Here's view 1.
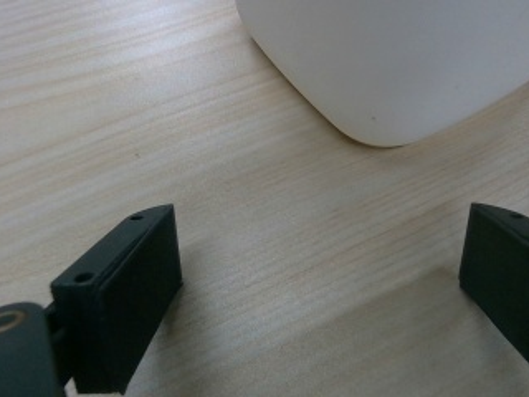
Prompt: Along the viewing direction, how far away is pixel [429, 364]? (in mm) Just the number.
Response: 89

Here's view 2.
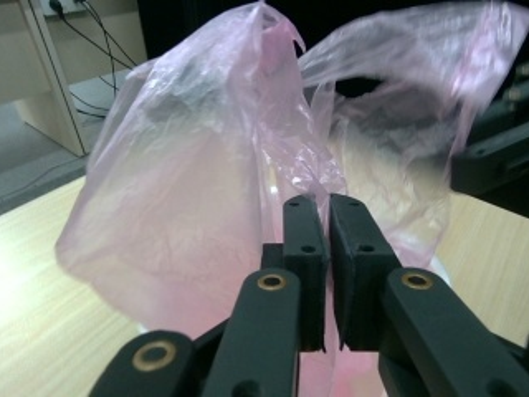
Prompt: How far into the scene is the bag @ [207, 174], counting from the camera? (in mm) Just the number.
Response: 139

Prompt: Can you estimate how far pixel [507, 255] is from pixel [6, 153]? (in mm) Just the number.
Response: 2053

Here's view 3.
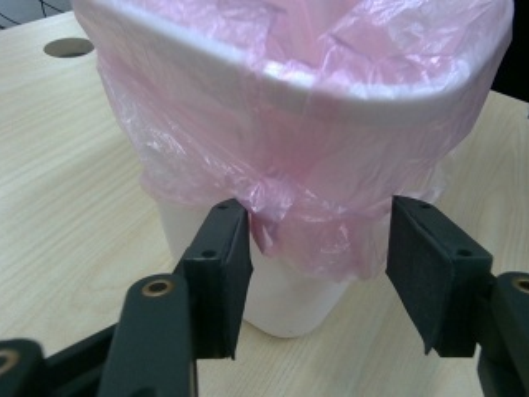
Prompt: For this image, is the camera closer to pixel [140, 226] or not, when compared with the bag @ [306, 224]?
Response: Nope.

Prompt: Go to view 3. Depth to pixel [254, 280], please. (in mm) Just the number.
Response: 162

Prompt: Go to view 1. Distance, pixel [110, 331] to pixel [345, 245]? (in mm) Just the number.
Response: 68

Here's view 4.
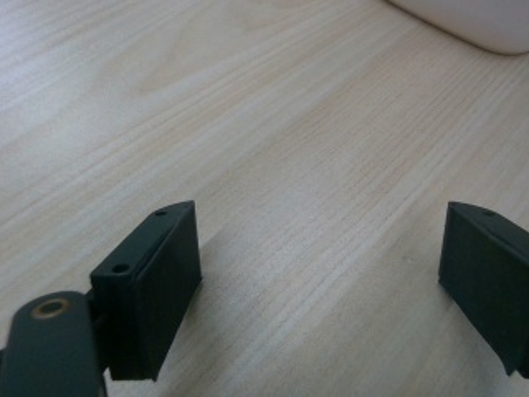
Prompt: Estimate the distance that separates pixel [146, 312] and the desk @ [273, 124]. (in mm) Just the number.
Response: 89

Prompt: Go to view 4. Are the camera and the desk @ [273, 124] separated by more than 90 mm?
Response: Yep.

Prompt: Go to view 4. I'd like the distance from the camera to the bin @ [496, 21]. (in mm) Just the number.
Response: 148

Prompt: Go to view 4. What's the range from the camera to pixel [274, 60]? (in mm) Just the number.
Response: 154

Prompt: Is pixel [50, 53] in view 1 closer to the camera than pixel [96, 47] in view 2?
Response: Yep.

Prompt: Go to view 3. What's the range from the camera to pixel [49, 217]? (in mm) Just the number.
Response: 243

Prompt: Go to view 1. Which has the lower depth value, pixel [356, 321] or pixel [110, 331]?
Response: pixel [110, 331]

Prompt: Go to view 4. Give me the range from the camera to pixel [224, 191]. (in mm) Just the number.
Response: 122

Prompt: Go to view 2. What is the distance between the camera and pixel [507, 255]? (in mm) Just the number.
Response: 385

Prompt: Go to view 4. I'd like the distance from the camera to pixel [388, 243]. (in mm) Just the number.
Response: 110

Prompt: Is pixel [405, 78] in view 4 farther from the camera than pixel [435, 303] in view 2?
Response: Yep.

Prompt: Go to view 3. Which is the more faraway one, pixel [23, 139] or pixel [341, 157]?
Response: pixel [23, 139]

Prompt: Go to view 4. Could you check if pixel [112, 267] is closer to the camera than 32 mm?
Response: Nope.

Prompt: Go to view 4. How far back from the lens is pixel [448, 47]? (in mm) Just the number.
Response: 156

